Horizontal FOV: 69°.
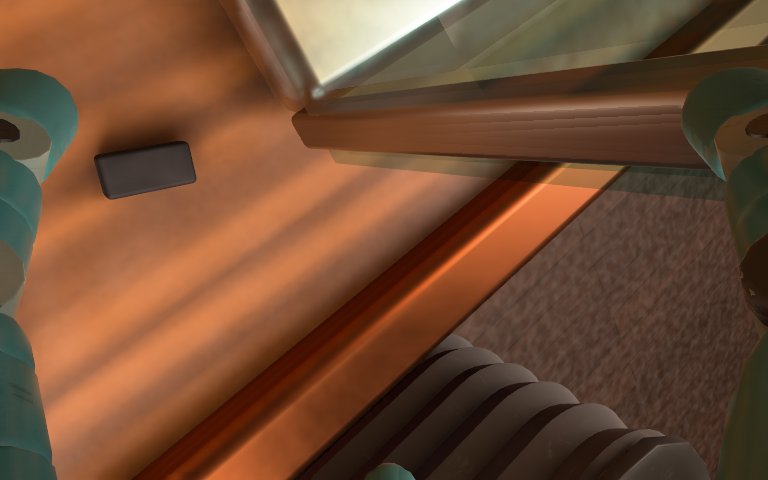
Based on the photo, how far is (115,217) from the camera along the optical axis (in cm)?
34.1

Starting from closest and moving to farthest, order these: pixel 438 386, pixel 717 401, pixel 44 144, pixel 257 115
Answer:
1. pixel 44 144
2. pixel 257 115
3. pixel 438 386
4. pixel 717 401

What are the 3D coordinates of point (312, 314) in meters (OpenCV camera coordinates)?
(-0.054, 0.057, 0.422)

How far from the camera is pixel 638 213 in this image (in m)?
2.329

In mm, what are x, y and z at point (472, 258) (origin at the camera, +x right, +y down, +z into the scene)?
(71, 15, 443)

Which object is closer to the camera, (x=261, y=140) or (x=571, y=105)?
(x=571, y=105)

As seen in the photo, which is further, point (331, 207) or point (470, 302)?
point (470, 302)

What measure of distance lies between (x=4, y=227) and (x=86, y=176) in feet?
0.927

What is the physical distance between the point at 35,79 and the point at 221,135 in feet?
0.872

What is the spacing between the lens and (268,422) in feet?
1.225

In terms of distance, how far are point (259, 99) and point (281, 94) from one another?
3.1 cm

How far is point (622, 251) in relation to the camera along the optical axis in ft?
7.591

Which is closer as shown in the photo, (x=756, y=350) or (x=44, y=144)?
(x=756, y=350)

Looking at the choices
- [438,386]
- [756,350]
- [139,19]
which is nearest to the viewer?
[756,350]

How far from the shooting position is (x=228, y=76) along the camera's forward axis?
1.187ft

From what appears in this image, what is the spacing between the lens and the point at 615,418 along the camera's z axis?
0.477 metres

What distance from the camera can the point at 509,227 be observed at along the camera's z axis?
45.9cm

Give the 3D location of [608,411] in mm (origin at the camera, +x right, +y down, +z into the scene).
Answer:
(195, 149, 482)

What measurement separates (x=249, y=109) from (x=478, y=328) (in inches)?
66.50

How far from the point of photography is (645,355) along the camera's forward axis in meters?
2.525

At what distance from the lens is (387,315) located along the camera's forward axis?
41.1 centimetres

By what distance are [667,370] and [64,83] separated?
113.16 inches

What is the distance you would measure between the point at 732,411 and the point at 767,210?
32 mm
